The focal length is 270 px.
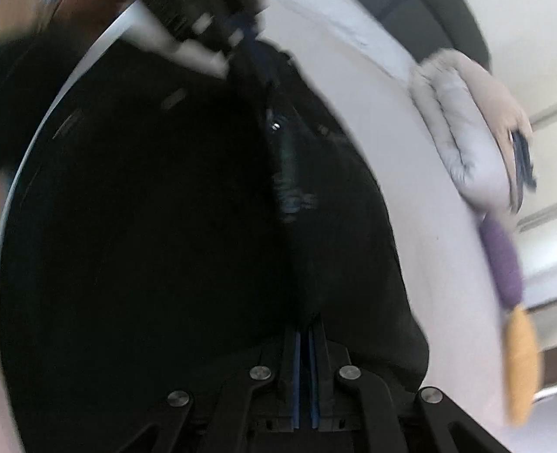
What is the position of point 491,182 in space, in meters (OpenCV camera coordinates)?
(0.708, -0.168, 0.697)

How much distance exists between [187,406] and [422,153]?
75.2 centimetres

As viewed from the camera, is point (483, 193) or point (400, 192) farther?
point (483, 193)

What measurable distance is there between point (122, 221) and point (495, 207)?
1160mm

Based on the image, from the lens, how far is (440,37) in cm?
102.0

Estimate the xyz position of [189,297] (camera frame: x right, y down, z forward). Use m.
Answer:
(-0.052, 0.040, 0.146)

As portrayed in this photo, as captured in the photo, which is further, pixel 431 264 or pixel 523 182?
pixel 523 182

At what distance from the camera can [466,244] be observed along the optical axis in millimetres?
604

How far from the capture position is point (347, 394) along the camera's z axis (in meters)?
0.070

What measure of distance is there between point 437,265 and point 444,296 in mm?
57

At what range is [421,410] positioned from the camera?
0.179 feet

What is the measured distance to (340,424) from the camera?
0.061m

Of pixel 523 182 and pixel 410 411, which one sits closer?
pixel 410 411

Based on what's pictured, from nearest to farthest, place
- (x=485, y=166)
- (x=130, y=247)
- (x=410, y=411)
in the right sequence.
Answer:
(x=410, y=411) < (x=130, y=247) < (x=485, y=166)

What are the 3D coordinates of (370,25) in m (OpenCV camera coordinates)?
(0.350, -0.840, 0.839)

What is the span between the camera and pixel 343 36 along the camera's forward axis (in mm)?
741

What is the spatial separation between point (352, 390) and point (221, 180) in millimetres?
157

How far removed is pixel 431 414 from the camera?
0.167 ft

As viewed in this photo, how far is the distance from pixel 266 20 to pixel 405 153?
41.4 cm

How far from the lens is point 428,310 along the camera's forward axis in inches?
12.84

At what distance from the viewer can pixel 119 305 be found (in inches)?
4.99

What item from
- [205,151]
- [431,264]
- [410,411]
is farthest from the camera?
[431,264]

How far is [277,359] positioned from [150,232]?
0.111 metres
